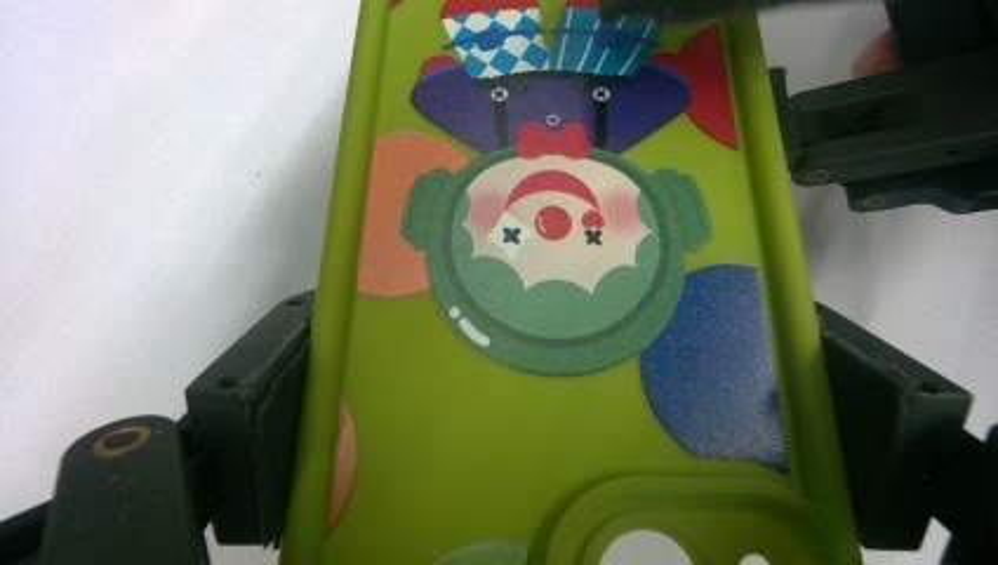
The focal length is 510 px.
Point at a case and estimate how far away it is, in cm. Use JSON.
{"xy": [554, 389], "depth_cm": 7.1}
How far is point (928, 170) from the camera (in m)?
0.113
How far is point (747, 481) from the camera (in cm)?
6.6
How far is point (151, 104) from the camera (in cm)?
17.5
